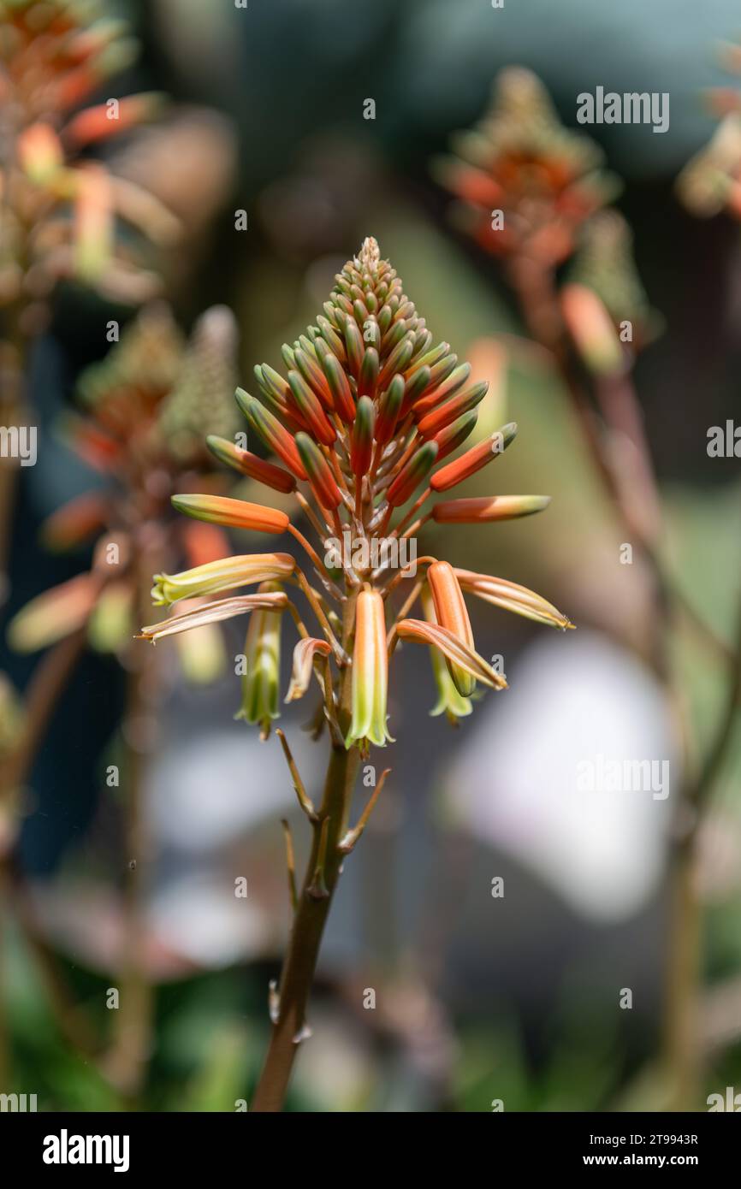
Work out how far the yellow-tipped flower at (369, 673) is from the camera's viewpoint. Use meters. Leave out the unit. 0.257
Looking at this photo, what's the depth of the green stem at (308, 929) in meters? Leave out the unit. 0.272
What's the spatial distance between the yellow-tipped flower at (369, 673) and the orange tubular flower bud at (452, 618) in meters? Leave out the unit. 0.022
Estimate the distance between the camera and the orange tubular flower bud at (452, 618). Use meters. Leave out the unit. 0.268
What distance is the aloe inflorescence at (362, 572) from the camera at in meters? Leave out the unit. 0.273
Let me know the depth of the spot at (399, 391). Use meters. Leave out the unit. 0.262
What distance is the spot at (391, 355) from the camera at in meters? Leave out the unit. 0.269
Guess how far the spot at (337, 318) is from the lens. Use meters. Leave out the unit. 0.270
